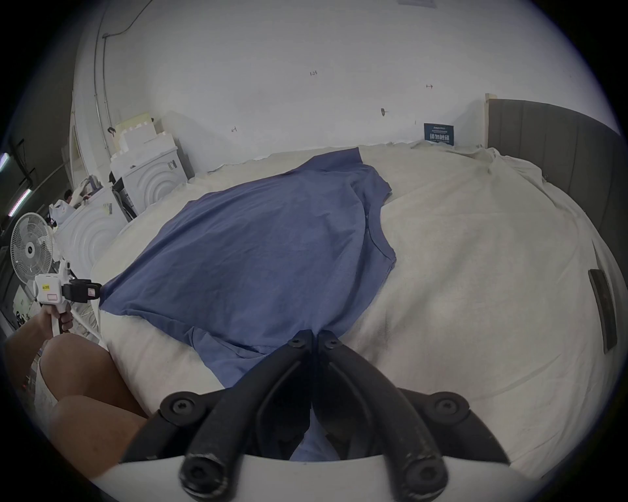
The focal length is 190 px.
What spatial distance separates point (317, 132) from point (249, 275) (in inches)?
40.07

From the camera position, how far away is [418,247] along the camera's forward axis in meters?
0.21

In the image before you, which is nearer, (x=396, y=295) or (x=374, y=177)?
(x=396, y=295)

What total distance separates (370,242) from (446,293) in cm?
10.4

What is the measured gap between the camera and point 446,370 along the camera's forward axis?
0.10 m

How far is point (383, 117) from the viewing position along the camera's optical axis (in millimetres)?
772

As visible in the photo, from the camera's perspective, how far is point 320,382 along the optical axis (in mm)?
80

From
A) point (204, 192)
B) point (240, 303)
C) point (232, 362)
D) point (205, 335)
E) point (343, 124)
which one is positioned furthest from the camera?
point (343, 124)

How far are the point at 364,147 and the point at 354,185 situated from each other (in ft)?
1.50

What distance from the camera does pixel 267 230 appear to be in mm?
273

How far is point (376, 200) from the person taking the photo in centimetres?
29.1

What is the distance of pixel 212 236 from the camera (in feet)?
0.91

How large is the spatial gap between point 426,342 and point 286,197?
317mm

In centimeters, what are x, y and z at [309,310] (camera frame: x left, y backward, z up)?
(0.4, -16.0, -5.3)

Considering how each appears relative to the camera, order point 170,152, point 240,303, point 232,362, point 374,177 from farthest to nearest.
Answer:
point 170,152, point 374,177, point 240,303, point 232,362

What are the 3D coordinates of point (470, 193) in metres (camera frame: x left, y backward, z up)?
(-0.304, -0.268, 0.112)

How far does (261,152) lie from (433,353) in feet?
4.36

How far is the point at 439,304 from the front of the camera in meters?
0.15

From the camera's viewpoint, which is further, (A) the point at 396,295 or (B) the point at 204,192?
(B) the point at 204,192

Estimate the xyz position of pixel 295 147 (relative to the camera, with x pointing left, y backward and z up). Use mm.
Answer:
(112, -1031, 641)

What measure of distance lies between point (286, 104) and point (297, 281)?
1121 millimetres

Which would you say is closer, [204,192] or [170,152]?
[204,192]

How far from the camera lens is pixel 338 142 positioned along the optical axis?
937 mm
